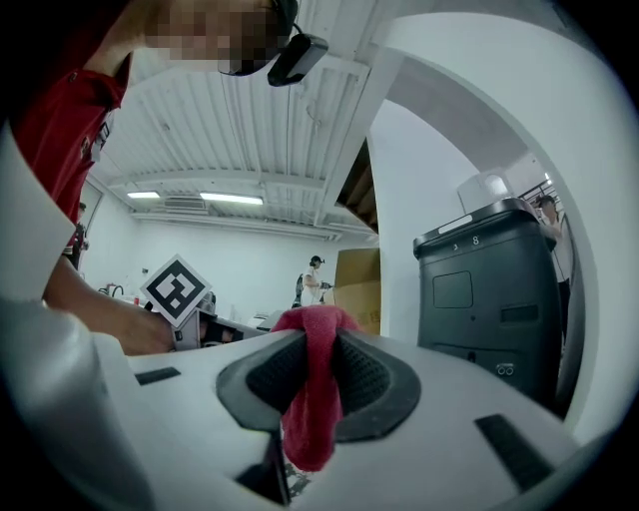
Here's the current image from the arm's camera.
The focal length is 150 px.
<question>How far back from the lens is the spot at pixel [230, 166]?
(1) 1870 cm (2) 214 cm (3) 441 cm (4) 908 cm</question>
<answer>2</answer>
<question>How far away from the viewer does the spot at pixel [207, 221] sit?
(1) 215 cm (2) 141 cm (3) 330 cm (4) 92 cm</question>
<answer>3</answer>
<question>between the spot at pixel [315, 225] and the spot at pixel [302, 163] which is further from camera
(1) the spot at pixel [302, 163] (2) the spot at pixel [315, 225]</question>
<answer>2</answer>
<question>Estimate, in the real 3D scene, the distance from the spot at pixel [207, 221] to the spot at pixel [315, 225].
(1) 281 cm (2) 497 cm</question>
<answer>1</answer>
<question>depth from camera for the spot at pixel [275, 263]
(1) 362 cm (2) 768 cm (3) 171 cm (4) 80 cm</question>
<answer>1</answer>
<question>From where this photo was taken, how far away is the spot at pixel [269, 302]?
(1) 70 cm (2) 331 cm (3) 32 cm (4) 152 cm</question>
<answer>2</answer>
